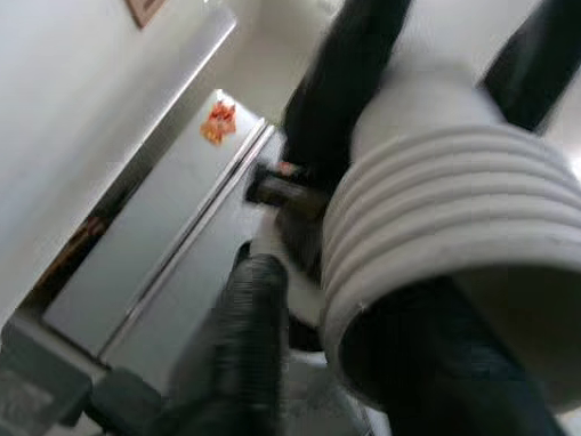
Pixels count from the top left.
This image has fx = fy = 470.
**Question:** What's the camera's distance to the surface at x=377, y=160?
**Answer:** 0.079 m

**Question:** Looking at this photo, what's the depth of the surface at x=185, y=413?
**Answer:** 0.070 m

**Question:** the surface at x=364, y=217 further than 0.041 m from cam
True or false?
**Answer:** True

**Question:** Need depth of the surface at x=557, y=248 from the camera.
**Answer:** 0.061 m

